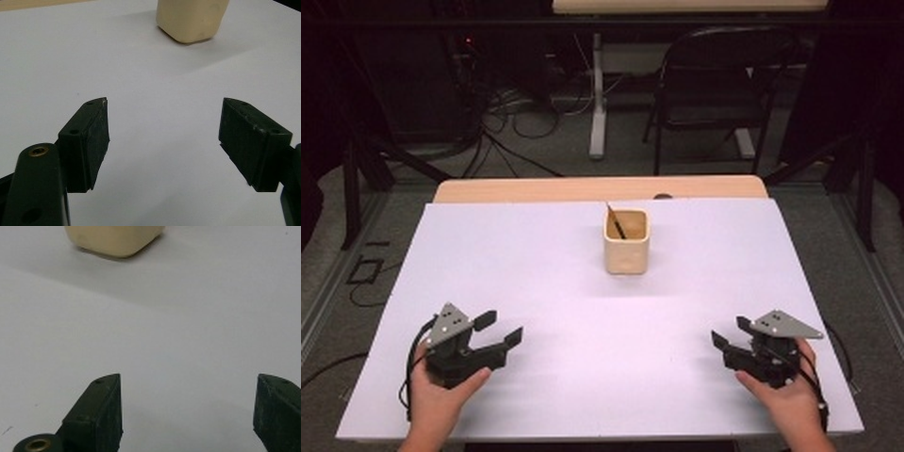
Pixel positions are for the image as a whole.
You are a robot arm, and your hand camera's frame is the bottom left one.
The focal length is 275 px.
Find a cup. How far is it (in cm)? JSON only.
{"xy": [113, 239], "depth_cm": 23.6}
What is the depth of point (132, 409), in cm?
14.8
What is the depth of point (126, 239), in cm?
23.7
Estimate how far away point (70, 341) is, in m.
0.19
